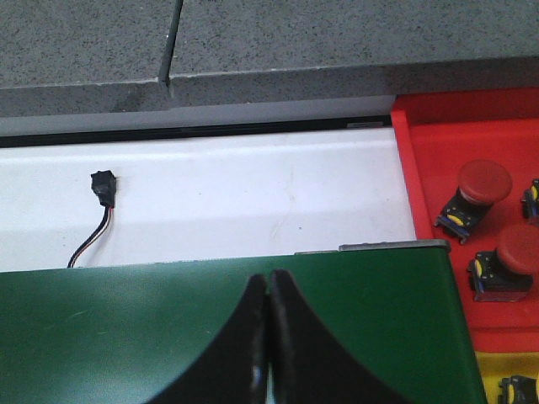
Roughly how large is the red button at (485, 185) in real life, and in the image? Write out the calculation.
Real span ~ 3.5 cm
Edge pixels: (485, 160), (485, 204)
Span in the image = 204 - 160 = 44 px
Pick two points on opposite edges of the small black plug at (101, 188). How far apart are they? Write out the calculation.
Real span ~ 2.2 cm
Edge pixels: (92, 188), (115, 188)
Span in the image = 115 - 92 = 23 px
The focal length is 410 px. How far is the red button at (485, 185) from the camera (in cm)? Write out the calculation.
Distance = focal length * real span / span in the image = 410 * 3.5 / 44 = 32.6 cm
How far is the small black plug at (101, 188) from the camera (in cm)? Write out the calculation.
Distance = focal length * real span / span in the image = 410 * 2.2 / 23 = 39.2 cm
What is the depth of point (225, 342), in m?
0.078
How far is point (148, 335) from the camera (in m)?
0.283
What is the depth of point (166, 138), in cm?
47.0
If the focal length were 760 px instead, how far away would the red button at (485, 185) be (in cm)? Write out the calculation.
Distance = focal length * real span / span in the image = 760 * 3.5 / 44 = 60.5 cm
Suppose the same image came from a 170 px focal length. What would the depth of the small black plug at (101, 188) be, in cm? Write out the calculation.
Distance = focal length * real span / span in the image = 170 * 2.2 / 23 = 16.3 cm
